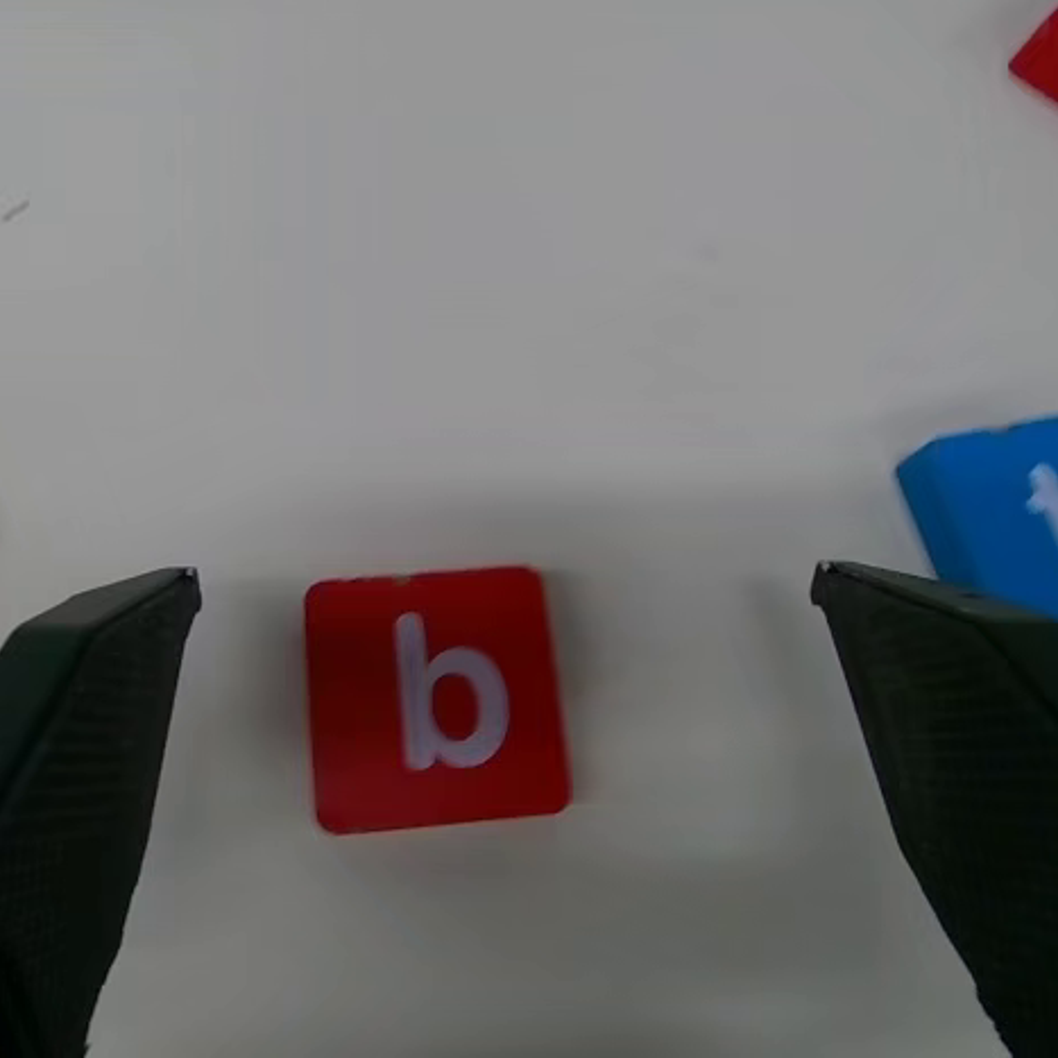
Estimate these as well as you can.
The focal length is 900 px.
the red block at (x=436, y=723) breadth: 3 cm
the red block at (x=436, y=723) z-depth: 11 cm
